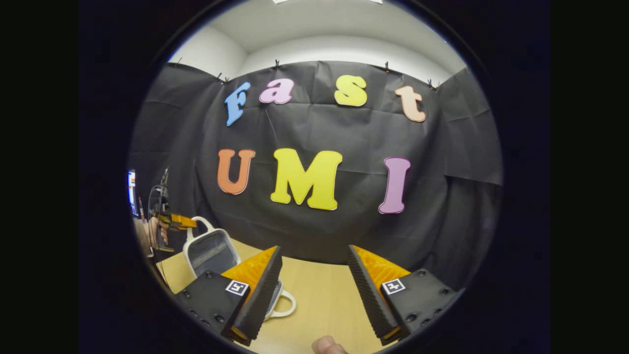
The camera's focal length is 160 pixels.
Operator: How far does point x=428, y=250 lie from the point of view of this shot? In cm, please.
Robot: From where the picture was taken, point x=428, y=250 is about 72.3 cm away.
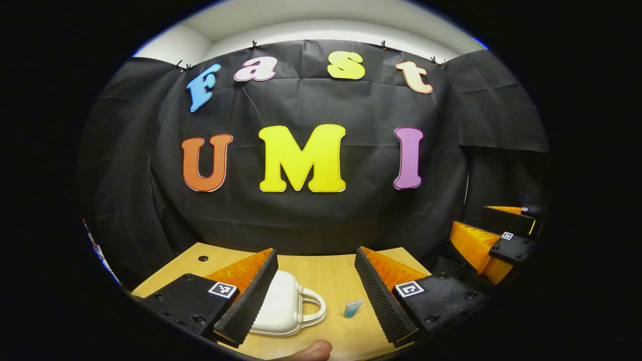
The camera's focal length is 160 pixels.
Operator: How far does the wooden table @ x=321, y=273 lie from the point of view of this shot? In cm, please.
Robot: From where the picture was taken, the wooden table @ x=321, y=273 is about 50.4 cm away.
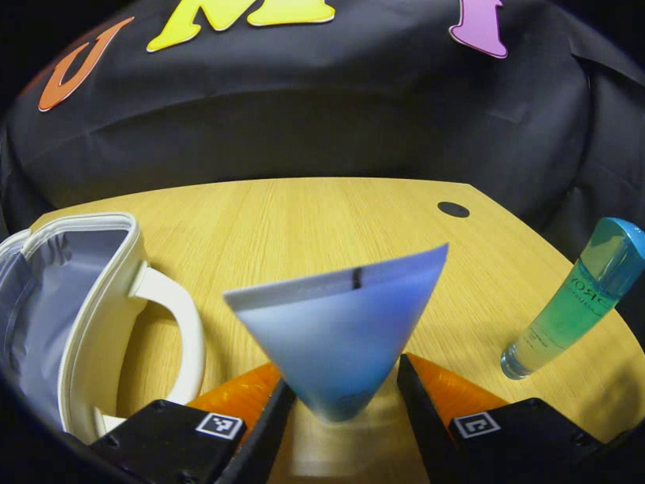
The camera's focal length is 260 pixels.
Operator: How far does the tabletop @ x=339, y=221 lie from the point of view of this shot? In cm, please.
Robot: From where the picture was taken, the tabletop @ x=339, y=221 is about 28.5 cm away.
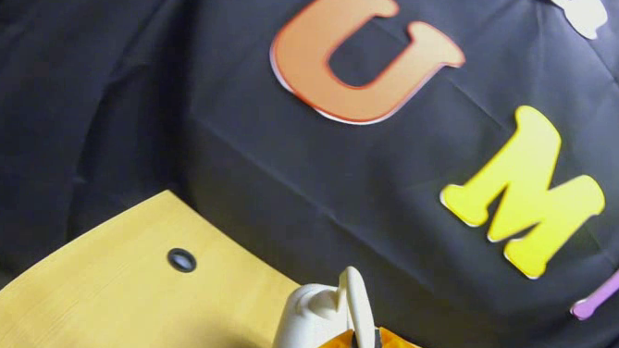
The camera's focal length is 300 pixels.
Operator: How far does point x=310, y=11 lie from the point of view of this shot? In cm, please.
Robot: From where the picture was taken, point x=310, y=11 is about 47.3 cm away.
